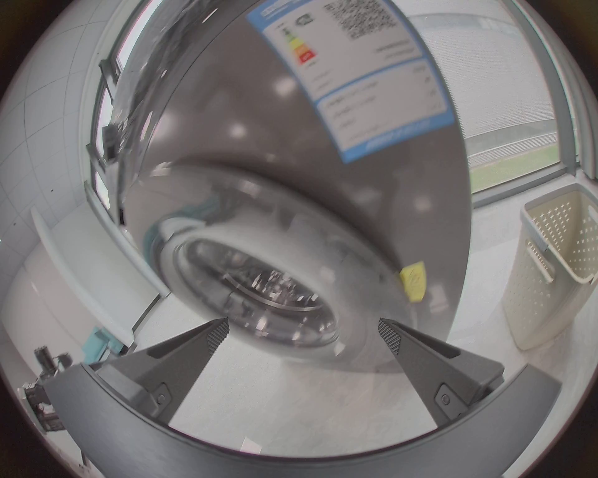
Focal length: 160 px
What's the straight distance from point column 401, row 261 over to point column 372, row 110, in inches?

4.3 inches.

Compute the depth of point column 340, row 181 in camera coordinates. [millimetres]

94 millimetres.

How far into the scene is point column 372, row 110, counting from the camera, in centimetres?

6.4 centimetres.

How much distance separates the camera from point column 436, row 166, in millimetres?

69 millimetres.

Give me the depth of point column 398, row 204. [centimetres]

9.1 centimetres.

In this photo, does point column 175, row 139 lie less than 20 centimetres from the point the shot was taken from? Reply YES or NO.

YES.

